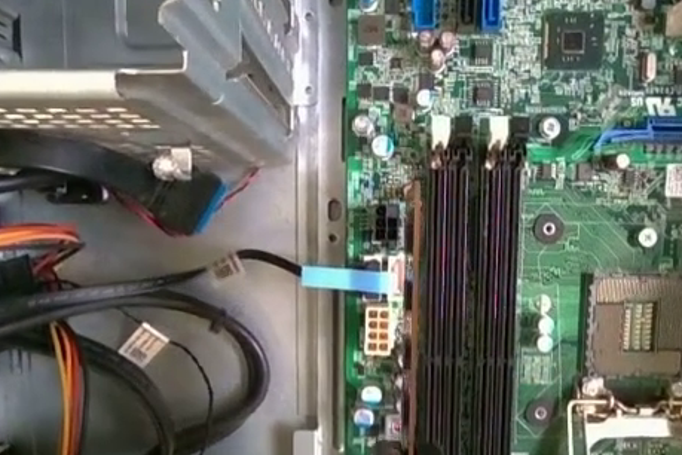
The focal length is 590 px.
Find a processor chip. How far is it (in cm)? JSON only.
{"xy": [639, 312], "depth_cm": 23.5}
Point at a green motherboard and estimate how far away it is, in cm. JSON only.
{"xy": [593, 161], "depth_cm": 22.9}
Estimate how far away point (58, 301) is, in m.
0.211
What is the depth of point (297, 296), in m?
0.249
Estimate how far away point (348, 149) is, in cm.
22.9
